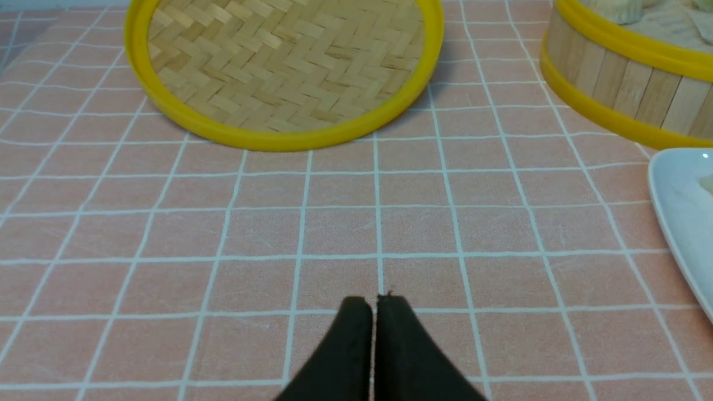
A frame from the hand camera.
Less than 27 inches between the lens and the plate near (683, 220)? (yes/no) Yes.
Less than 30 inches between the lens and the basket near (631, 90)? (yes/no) Yes.
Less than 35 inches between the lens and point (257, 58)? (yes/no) Yes.
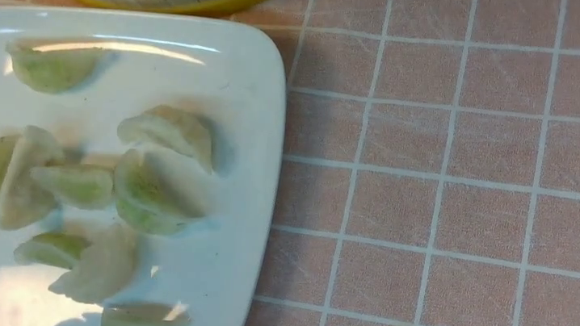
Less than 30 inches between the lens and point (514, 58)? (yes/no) Yes.
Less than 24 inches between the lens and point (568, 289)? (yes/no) Yes.
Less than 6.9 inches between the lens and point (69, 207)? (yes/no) No.
